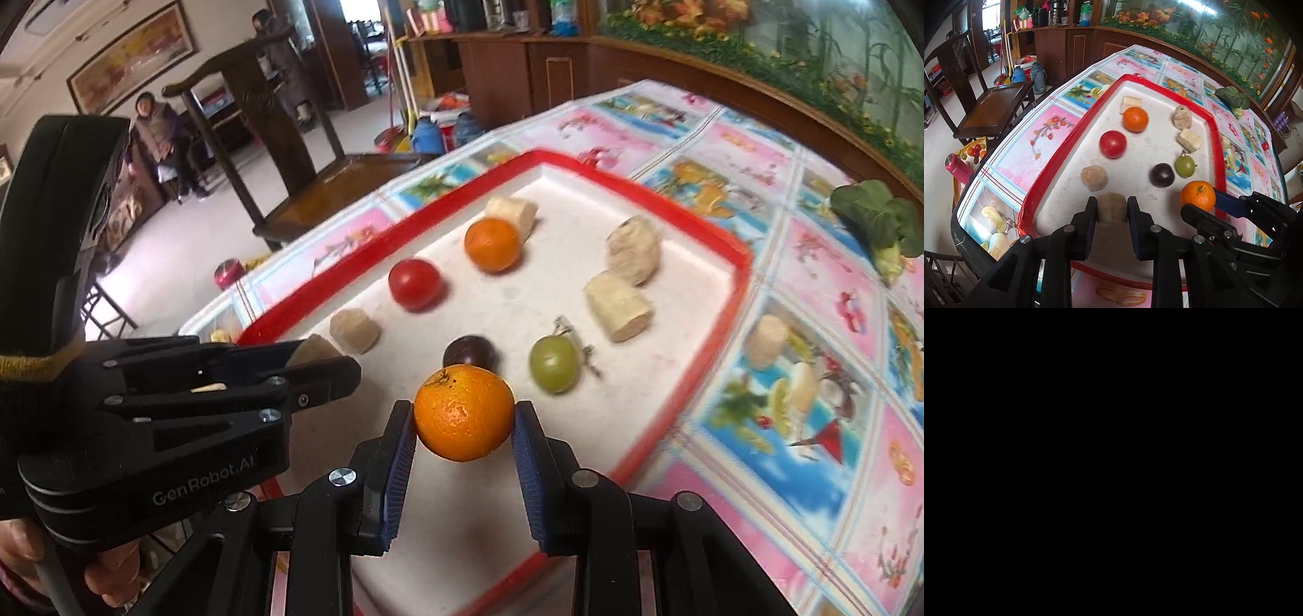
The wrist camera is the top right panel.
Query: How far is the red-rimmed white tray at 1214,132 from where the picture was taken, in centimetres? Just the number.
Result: 20.9
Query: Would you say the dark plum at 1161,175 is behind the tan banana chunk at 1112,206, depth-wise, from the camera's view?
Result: yes
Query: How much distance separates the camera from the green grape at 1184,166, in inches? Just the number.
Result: 6.3
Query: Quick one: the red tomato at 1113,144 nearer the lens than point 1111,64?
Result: yes
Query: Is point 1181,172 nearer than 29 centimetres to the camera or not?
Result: yes
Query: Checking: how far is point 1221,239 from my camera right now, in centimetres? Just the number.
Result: 6.8
